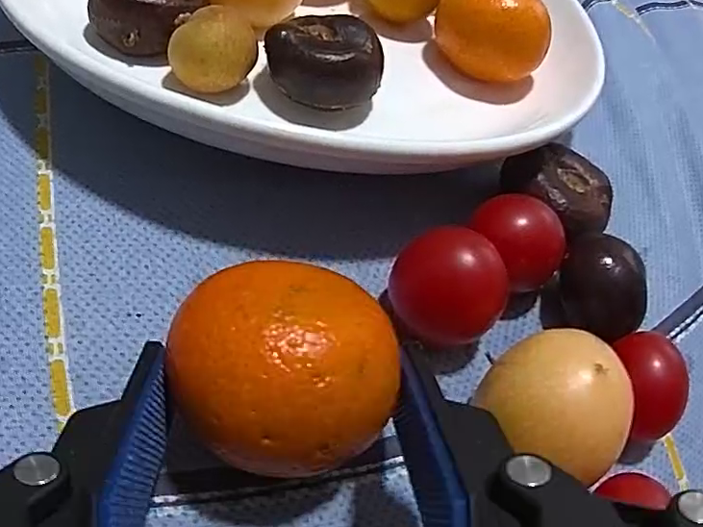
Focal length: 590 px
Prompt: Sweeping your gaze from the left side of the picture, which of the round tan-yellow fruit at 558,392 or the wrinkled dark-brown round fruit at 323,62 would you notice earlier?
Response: the wrinkled dark-brown round fruit

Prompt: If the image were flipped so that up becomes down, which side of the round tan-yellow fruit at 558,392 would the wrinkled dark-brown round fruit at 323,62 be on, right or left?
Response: left

